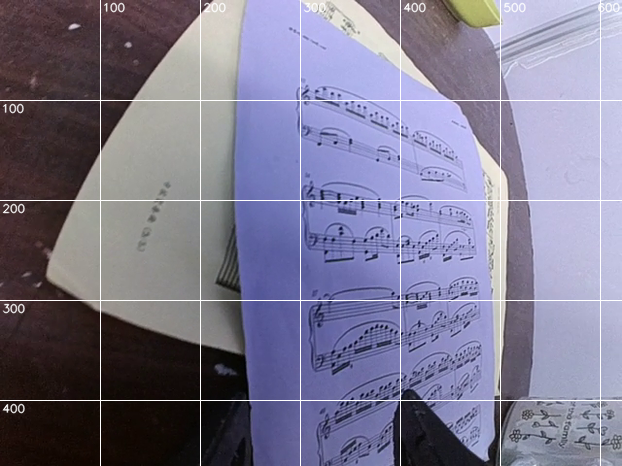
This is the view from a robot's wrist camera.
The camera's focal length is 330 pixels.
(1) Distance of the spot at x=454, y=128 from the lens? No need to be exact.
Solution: 23 cm
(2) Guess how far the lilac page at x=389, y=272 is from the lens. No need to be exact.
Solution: 15 cm
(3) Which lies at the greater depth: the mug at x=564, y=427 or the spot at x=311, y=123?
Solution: the mug at x=564, y=427
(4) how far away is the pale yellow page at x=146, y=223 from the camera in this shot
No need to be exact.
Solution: 9 cm
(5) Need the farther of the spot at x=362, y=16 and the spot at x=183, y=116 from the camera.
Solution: the spot at x=362, y=16
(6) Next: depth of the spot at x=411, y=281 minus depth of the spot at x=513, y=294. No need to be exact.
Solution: -11 cm
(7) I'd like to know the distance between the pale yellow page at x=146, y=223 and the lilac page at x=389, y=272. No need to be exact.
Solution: 11 cm
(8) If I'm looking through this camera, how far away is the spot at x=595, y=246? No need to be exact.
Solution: 33 cm
